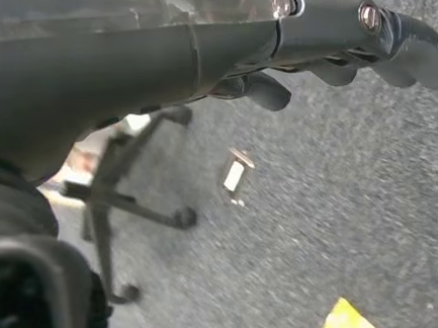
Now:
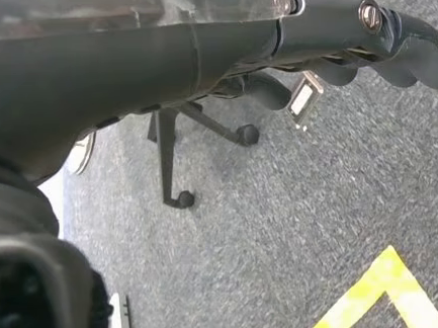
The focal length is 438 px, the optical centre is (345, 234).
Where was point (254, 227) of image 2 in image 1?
[206, 308]
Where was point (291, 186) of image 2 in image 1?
[237, 260]
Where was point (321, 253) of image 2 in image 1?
[277, 320]
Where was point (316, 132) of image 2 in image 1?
[252, 204]
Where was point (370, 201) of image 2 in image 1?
[315, 260]
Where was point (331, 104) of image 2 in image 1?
[263, 176]
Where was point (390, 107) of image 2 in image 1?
[319, 169]
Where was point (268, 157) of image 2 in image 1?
[209, 236]
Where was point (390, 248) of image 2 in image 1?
[342, 300]
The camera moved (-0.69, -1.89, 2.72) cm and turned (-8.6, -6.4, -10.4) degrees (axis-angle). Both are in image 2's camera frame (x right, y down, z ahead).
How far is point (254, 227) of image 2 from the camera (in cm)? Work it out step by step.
In image 1: (206, 308)
Lens distortion: small
With the camera's turn undone = (206, 308) rotated by (8.6, 6.4, 10.4) degrees = (254, 220)
Parallax in y = 220 − 227 = -7 px, too small to triangulate
Estimated depth ≈ 103.4 cm
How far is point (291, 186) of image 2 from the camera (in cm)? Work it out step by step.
In image 1: (237, 260)
Lens distortion: small
With the camera's turn undone = (237, 260) rotated by (8.6, 6.4, 10.4) degrees = (290, 179)
Parallax in y = 179 − 186 = -7 px, too small to triangulate
Estimated depth ≈ 97.0 cm
